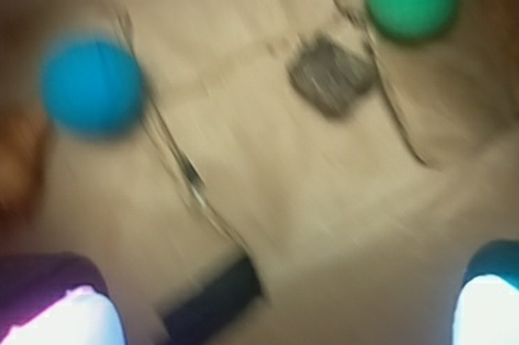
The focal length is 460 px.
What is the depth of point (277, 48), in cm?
22.3
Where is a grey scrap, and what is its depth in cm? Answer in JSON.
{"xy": [328, 76], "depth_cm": 20.1}
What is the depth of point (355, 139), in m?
0.221
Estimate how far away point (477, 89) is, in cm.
22.3
